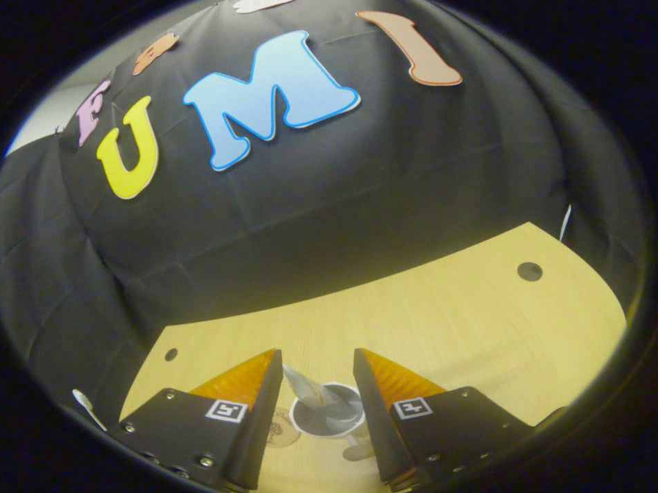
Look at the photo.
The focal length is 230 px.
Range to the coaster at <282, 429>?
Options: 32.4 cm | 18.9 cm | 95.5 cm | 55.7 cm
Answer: 18.9 cm
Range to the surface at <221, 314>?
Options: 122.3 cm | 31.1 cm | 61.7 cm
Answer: 61.7 cm
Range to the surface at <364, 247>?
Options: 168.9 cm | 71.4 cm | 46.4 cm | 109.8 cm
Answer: 46.4 cm
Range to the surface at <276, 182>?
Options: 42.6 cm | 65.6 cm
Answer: 42.6 cm
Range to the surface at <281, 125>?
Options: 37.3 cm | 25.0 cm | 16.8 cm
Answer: 37.3 cm
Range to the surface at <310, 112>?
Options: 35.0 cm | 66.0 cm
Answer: 35.0 cm
